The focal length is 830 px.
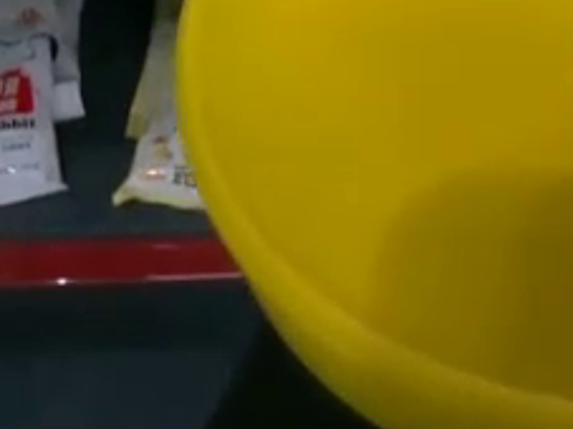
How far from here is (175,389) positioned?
1.02 metres

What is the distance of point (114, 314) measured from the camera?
1075mm

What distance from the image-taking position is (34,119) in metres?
0.73

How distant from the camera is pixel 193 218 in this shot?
0.71 m
